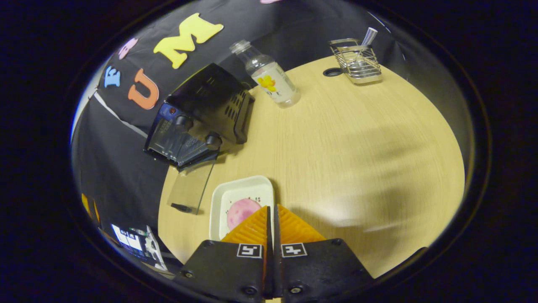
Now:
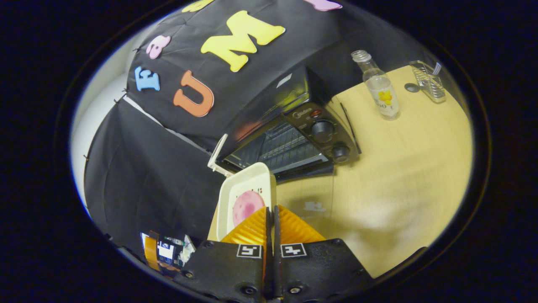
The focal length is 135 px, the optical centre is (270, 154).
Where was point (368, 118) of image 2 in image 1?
[267, 106]
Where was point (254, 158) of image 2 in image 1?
[177, 146]
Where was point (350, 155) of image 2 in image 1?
[225, 143]
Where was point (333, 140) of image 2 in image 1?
[197, 130]
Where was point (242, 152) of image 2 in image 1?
[166, 141]
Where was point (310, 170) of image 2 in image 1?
[205, 157]
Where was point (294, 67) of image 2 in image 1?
[225, 60]
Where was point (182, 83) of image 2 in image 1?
[135, 80]
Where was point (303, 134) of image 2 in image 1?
[177, 126]
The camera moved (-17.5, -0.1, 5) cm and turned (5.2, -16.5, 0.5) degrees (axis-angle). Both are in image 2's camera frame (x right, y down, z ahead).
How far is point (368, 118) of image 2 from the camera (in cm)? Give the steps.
In image 1: (267, 106)
Lens distortion: too large to triangulate
Depth by eye ~ 27.8 cm
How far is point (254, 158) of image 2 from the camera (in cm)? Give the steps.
In image 1: (177, 146)
Lens distortion: too large to triangulate
Depth by eye ~ 47.3 cm
